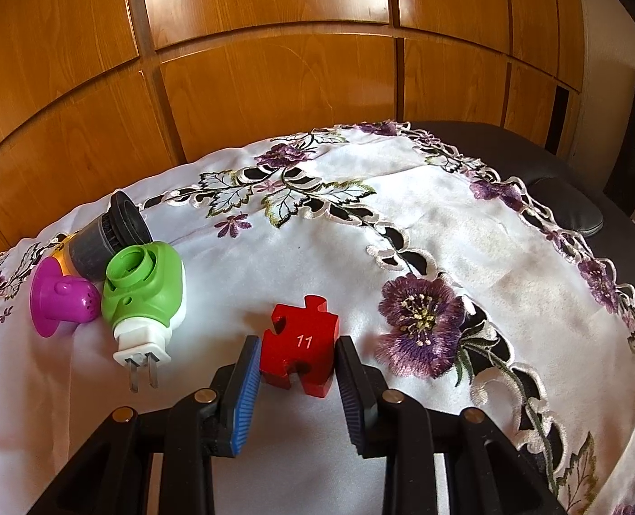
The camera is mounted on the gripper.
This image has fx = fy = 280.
**Question:** Point <400, 394> to point <389, 382>, how far (cm)?
**Answer:** 3.7 cm

**Question:** Report the depth value at point <401, 317>. (in cm)
**Answer:** 13.6 cm

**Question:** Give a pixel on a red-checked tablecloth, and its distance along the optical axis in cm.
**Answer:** no red-checked tablecloth in view

**Question:** Do you see a grey-black cylinder anywhere? Yes or no?
**Answer:** yes

**Question:** Length of the straight line joining point <123, 370> and the flowered white tablecloth near <394, 234> (cm)?
**Answer:** 19.1 cm

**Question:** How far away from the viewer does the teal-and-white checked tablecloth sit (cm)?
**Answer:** teal-and-white checked tablecloth not found

